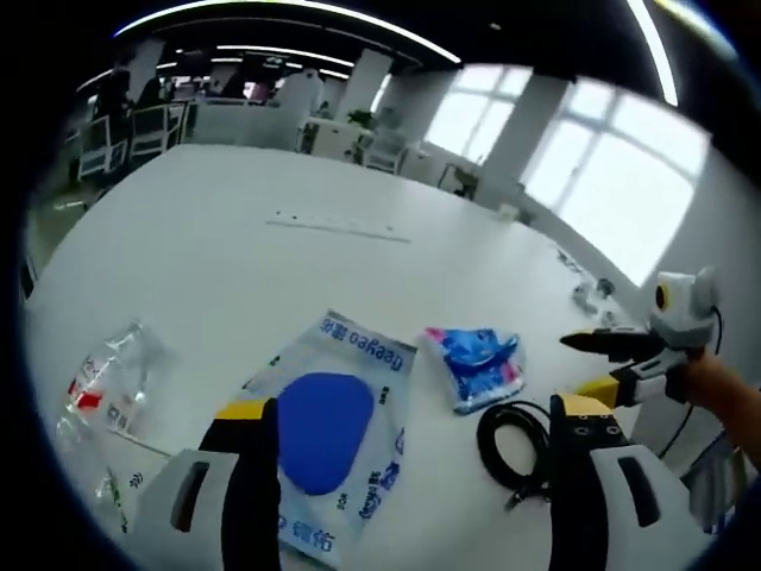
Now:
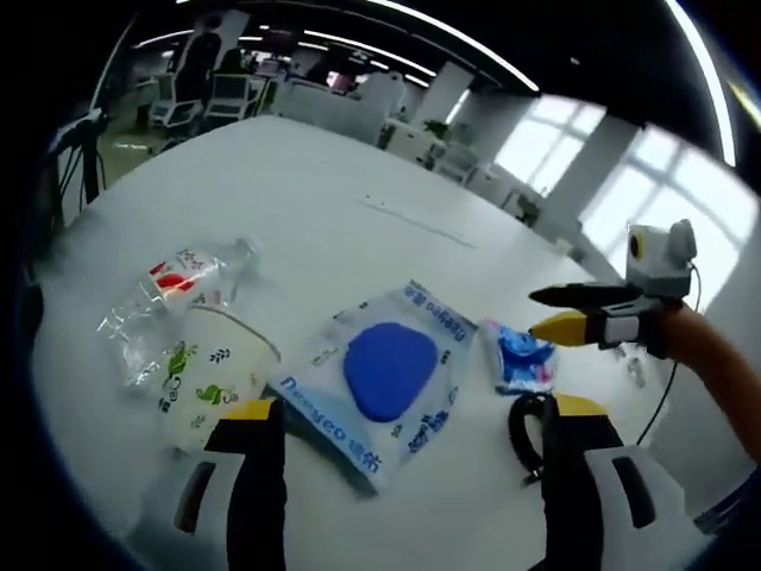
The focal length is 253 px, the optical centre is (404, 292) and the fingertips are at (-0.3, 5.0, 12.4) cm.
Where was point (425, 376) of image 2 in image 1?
[363, 426]
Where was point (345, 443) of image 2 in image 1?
[288, 530]
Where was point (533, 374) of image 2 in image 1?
[495, 377]
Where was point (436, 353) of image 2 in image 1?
[372, 394]
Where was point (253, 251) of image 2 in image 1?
[147, 332]
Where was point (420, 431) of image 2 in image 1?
[369, 495]
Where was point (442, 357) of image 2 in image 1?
[380, 396]
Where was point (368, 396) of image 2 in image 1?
[302, 471]
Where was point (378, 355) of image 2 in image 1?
[304, 417]
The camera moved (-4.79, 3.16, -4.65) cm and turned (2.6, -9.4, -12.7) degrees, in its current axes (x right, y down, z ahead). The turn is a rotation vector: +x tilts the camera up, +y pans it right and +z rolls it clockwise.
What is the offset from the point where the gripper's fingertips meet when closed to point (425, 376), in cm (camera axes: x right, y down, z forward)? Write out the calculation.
Match in image 1: (363, 426)
Lens distortion: too large to triangulate
Depth ≈ 22.7 cm
Right of the camera ≈ 1.9 cm
Down from the camera ≈ 7.9 cm
From the fingertips = (right, down, depth) - fingertips = (1.9, 7.9, 22.7) - (-0.3, 5.0, 12.4) = (2.2, 2.9, 10.3) cm
Between the fingers? no
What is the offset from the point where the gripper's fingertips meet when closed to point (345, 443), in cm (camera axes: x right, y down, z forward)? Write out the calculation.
Match in image 1: (288, 530)
Lens distortion: too large to triangulate
Depth ≈ 14.1 cm
Right of the camera ≈ -3.9 cm
Down from the camera ≈ 9.9 cm
From the fingertips = (right, down, depth) - fingertips = (-3.9, 9.9, 14.1) - (-0.3, 5.0, 12.4) = (-3.6, 4.9, 1.7) cm
Between the fingers? no
